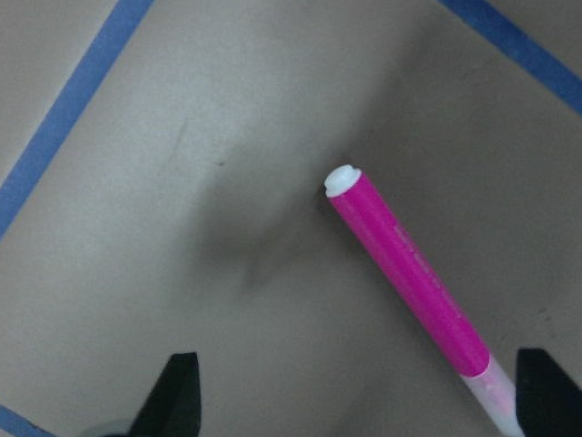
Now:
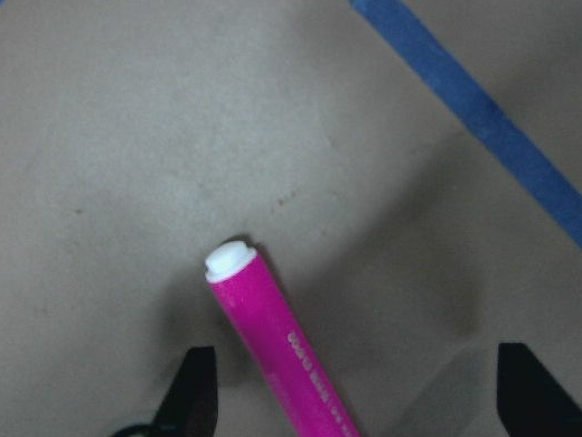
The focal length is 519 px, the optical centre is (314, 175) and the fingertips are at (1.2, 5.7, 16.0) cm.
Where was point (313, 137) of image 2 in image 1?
[390, 78]
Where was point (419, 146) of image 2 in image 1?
[467, 71]
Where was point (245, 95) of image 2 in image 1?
[336, 54]
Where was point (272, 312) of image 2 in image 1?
[379, 213]
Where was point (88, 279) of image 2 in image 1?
[234, 212]
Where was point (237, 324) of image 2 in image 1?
[354, 227]
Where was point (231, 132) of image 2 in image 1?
[328, 85]
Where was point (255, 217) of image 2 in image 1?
[354, 146]
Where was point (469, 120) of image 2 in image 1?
[502, 45]
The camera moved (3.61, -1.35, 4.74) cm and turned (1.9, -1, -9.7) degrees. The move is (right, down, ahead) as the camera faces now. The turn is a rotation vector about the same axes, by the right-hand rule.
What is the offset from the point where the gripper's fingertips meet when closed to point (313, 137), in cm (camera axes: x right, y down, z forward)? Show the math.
In image 1: (390, 78)
Lens distortion: small
With the camera's turn undone = (390, 78) rotated by (-1.9, 1, 9.7) degrees = (413, 110)
Disparity in x = 413 - 313 = 100 px
Pixels from centre = 413 - 314 = 99 px
Depth = (focal length * move right - pixels from centre * move ahead) / disparity = (519 * 3.61 - 99 * 4.74) / 100 = (1873.59 - 469.26) / 100 = 1404.33 / 100 = 14.0 cm
Right of the camera = (x - centre x) * depth / focal length = (313 - 314) * 14.0 / 519 = 0.0 cm
Down from the camera = (y - centre y) * depth / focal length = (137 - 175) * 14.0 / 519 = -1.0 cm
From the fingertips = (right, down, depth) - fingertips = (0.0, -1.0, 14.0) - (1.2, 5.7, 16.0) = (-1.2, -6.7, -2.0) cm
If I closed now, would that point be between the fingertips? no
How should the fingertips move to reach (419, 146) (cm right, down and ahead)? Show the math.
In image 1: (467, 71)
Lens distortion: small
With the camera's turn undone = (467, 71) rotated by (-1.9, 1, 9.7) degrees = (490, 116)
Disparity in x = 490 - 419 = 71 px
Pixels from centre = 490 - 314 = 176 px
Depth = (focal length * move right - pixels from centre * move ahead) / disparity = (519 * 3.61 - 176 * 4.74) / 71 = (1873.59 - 834.24) / 71 = 1039.35 / 71 = 14.6 cm
Right of the camera = (x - centre x) * depth / focal length = (419 - 314) * 14.6 / 519 = 3.0 cm
Down from the camera = (y - centre y) * depth / focal length = (146 - 175) * 14.6 / 519 = -0.8 cm
From the fingertips = (right, down, depth) - fingertips = (3.0, -0.8, 14.6) - (1.2, 5.7, 16.0) = (1.8, -6.5, -1.4) cm
If I closed now, would that point be between the fingertips? no
